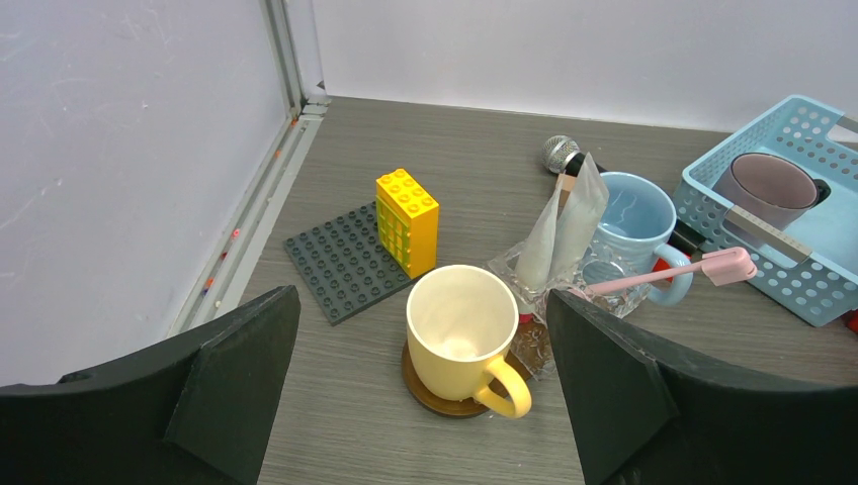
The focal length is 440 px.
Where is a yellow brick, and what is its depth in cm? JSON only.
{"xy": [408, 220], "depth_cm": 41.0}
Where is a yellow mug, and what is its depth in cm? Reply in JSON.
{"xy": [460, 338], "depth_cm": 39.6}
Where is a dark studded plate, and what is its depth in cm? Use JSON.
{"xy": [339, 265], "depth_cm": 48.3}
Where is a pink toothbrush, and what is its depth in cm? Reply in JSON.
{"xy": [668, 274], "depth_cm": 32.5}
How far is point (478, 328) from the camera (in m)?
0.376
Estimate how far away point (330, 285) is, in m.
0.465
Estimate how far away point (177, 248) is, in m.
0.486
